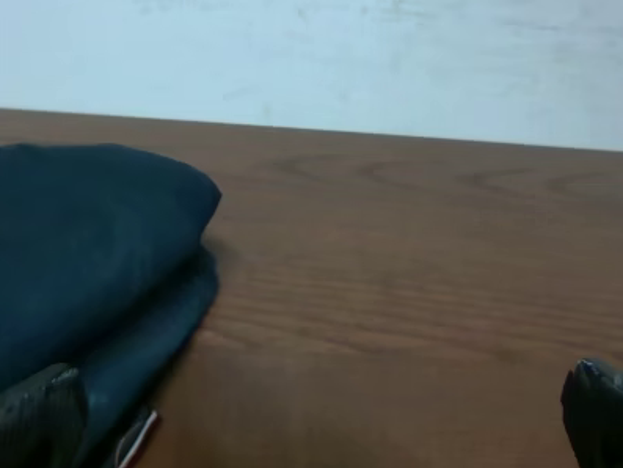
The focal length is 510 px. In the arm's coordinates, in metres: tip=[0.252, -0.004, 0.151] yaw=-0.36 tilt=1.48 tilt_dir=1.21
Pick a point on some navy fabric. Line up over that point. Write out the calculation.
Navy fabric: pixel (11, 252)
Where the gripper would land: below the image
Offset right in the image ≈ -0.130 m
Offset up in the image ≈ 0.113 m
Image right, in the arm's axes = (cos(yaw), sin(yaw)) = (cos(-0.36), sin(-0.36)) = (0.936, -0.352)
Image up, in the arm's axes = (-sin(yaw), cos(yaw)) = (0.352, 0.936)
Move = offset right × image right + offset up × image up = -0.130 × (0.936, -0.352) + 0.113 × (0.352, 0.936) = (-0.082, 0.152) m
New position = tip + move = (0.252, -0.004) + (-0.082, 0.152) = (0.170, 0.148) m
Length of the move = √((-0.082)² + 0.152²) = 0.173 m
Lined up before the move (within 0.02 m)? 0.173 ≥ 0.02, so no
